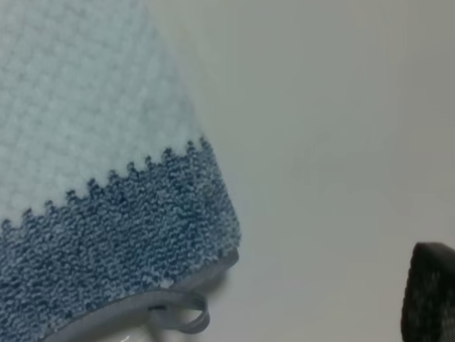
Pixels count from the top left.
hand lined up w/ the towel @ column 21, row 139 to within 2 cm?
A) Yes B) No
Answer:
B) No
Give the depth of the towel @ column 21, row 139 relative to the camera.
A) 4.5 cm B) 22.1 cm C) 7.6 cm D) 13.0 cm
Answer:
B) 22.1 cm
